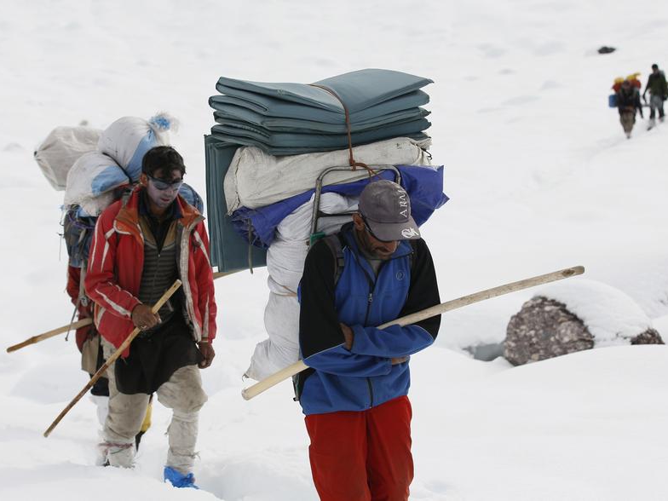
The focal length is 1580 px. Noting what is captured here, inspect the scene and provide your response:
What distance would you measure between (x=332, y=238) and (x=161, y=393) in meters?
2.67

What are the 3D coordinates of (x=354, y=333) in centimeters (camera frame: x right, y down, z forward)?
(7, 29, 558)

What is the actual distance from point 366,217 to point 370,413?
0.93 meters

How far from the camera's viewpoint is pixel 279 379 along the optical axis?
589cm

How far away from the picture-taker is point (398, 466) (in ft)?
19.8

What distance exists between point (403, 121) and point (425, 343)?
0.99 metres

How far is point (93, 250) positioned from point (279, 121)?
6.81 feet

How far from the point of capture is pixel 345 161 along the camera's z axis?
6016 millimetres

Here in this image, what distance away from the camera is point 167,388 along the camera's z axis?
8.01 meters

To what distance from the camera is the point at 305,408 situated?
5986 millimetres

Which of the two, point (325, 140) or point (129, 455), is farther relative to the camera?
point (129, 455)

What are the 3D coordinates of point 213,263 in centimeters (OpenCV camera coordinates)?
(-52, 6, 676)

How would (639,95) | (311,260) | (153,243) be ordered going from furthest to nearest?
(639,95) → (153,243) → (311,260)

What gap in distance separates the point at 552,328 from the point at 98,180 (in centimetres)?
581

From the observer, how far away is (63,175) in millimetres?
9489

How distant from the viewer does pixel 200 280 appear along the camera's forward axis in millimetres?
8134

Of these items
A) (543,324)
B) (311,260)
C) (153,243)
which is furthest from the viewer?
(543,324)

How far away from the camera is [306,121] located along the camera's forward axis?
5.91 metres

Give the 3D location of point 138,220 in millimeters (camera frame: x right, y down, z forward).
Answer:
(-939, -145, 7594)

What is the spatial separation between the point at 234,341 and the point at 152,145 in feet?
21.6

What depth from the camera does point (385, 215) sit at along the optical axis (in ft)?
17.7

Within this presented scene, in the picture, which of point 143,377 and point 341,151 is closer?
point 341,151

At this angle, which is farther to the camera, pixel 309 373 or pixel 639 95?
pixel 639 95
